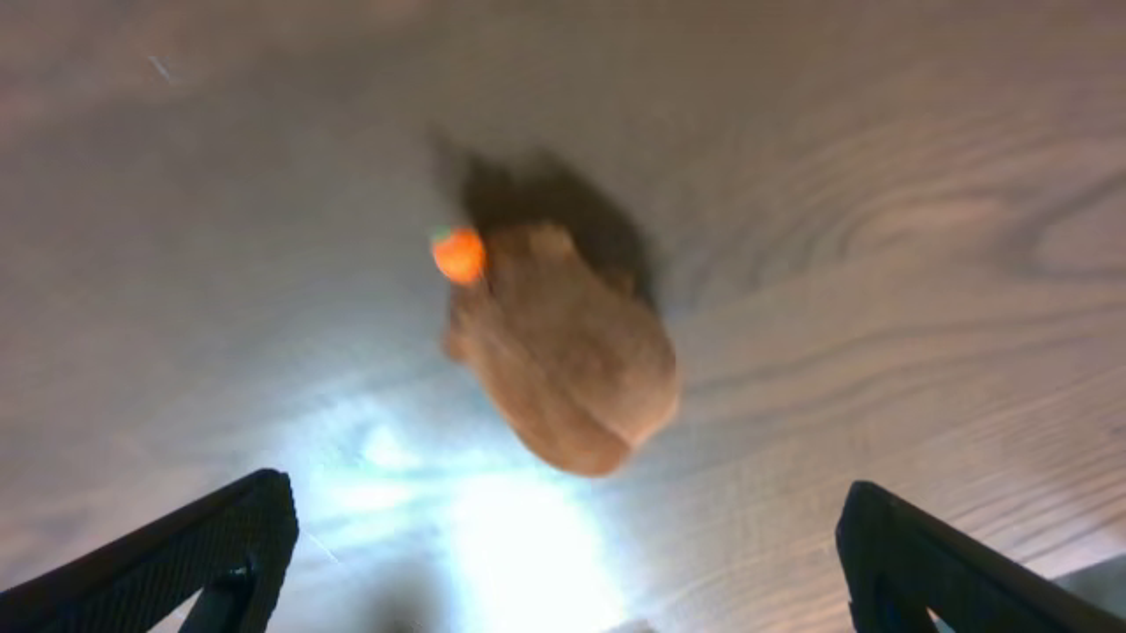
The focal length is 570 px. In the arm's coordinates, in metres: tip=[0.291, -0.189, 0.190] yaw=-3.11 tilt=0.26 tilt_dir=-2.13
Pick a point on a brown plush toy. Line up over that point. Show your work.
Brown plush toy: pixel (556, 336)
Where the gripper would land: (511, 332)
Error right in the picture ≈ 0.017 m
Error up in the picture ≈ -0.001 m
Picture right, in the arm's axes = (cos(yaw), sin(yaw)) = (cos(-3.11), sin(-3.11)) = (-1.000, -0.032)
Picture up, in the arm's axes = (-sin(yaw), cos(yaw)) = (0.032, -1.000)
Move = error right × picture right + error up × picture up = 0.017 × (-1.000, -0.032) + (-0.001) × (0.032, -1.000) = (-0.017, 0.000) m
Target = tip + move = (0.291, -0.189) + (-0.017, 0.000) = (0.274, -0.189) m
Length of the move = √((-0.017)² + 0.000²) = 0.017 m
Lined up before moving (within 0.02 m)? 0.017 < 0.02, so yes
